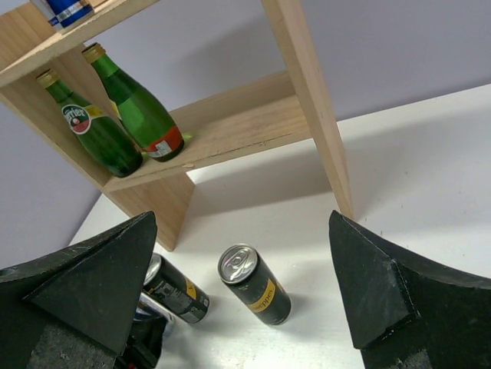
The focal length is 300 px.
Question: How much is the width of the green Perrier bottle seen at (97, 132), in inches?
Answer: 2.0 inches

Question: How much is the width of the dark can seen at (244, 272), in inches?
Answer: 2.0 inches

Question: Can you see whether the green Perrier bottle seen at (97, 132) or the dark can seen at (244, 272) is farther from the camera?
Answer: The green Perrier bottle

